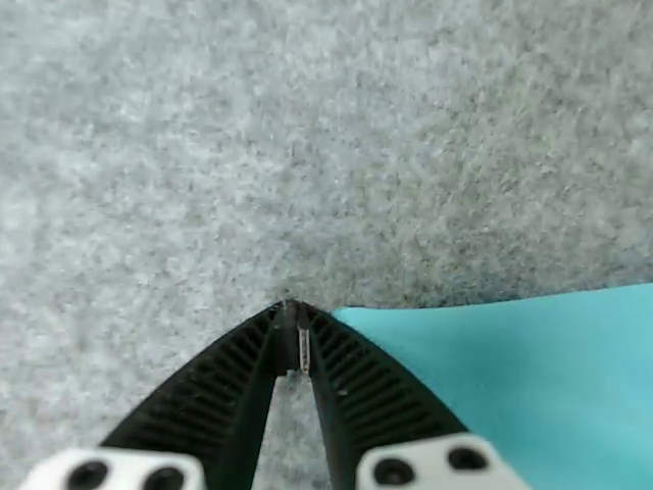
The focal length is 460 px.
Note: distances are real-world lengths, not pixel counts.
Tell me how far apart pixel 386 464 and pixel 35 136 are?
0.108 m

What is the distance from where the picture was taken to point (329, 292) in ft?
0.410

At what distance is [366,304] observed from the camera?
0.126m

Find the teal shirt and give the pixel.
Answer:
(510,378)

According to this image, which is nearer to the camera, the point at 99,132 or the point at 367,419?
the point at 367,419

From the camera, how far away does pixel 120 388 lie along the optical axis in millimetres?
129

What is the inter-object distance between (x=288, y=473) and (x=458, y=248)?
3.19 inches

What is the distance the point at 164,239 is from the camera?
12.0cm

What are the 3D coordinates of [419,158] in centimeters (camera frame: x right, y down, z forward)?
(2.7, -2.1, 11.9)

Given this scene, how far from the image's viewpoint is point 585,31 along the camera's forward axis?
0.113 m

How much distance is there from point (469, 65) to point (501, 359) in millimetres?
76

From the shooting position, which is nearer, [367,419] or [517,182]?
[367,419]

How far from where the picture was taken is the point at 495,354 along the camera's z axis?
0.408ft

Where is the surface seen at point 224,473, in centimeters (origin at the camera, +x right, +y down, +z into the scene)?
(-1.5, 3.8, 7.7)

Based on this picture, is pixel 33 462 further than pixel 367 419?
Yes

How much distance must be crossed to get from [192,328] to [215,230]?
28mm

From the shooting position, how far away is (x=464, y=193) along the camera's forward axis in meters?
0.121

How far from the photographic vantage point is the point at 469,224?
12.3 centimetres
